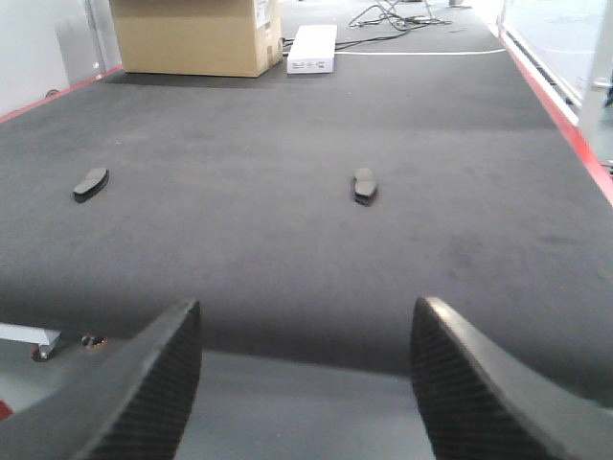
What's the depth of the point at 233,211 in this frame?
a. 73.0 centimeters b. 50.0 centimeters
a. 73.0 centimeters
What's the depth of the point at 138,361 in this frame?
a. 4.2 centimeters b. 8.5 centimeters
b. 8.5 centimeters
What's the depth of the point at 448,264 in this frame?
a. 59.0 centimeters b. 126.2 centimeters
a. 59.0 centimeters
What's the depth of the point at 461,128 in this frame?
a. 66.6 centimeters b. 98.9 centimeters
b. 98.9 centimeters
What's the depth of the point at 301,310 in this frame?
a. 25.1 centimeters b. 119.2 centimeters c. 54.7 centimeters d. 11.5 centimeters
c. 54.7 centimeters
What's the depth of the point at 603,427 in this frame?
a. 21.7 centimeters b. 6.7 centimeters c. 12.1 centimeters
b. 6.7 centimeters
